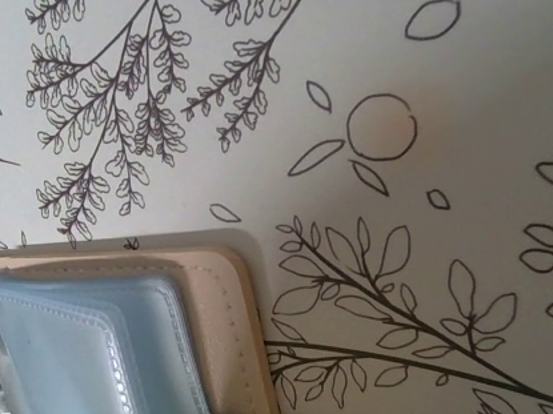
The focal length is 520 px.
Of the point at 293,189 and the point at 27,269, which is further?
the point at 27,269

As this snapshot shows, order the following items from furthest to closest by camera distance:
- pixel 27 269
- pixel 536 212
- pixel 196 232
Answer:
1. pixel 27 269
2. pixel 196 232
3. pixel 536 212

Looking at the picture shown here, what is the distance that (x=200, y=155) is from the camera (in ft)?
0.271

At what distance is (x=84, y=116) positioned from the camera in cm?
9.1

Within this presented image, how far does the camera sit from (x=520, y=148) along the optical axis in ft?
0.210

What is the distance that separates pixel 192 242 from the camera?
0.087 metres

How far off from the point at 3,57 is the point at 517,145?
0.089m

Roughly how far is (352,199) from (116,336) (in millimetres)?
50

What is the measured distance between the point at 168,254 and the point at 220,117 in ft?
0.084

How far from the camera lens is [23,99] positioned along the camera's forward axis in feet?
0.316

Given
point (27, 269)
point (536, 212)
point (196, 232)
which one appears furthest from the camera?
point (27, 269)

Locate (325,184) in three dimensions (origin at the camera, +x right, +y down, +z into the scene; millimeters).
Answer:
(7, -3, 75)

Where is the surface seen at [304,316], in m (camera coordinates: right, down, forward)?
(0.004, 0.017, 0.082)

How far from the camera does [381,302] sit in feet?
0.248

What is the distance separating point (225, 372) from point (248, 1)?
5.9cm

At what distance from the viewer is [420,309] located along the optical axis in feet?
0.241

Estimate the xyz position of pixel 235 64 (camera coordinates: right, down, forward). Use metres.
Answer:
(-0.006, -0.021, 0.077)

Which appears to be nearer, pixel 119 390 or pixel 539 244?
pixel 539 244

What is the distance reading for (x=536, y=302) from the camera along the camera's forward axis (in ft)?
0.220

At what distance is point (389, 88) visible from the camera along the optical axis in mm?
69

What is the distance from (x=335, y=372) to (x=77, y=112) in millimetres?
63
